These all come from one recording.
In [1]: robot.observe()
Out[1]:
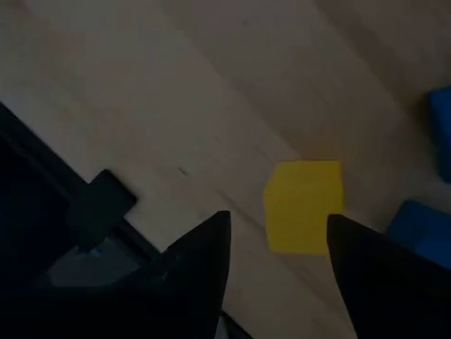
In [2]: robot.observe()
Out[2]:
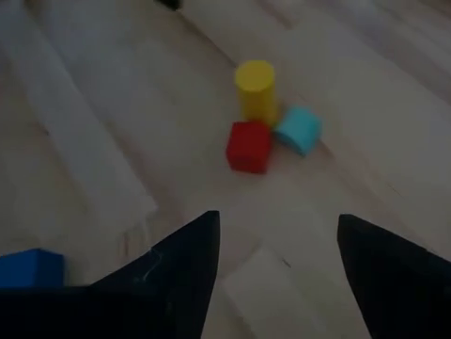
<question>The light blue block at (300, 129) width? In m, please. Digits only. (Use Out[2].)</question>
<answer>0.036</answer>
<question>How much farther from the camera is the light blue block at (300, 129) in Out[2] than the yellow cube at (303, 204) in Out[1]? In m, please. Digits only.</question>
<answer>0.128</answer>
